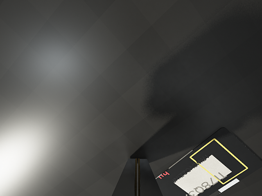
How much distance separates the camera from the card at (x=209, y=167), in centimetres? 12.9 centimetres.
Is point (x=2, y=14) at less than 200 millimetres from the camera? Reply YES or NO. YES.
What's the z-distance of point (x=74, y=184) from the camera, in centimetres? 14.2 centimetres.
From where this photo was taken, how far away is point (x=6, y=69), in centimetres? 10.6 centimetres.
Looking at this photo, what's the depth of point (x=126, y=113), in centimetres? 11.5 centimetres.
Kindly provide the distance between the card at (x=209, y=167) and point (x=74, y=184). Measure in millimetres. 122 millimetres.
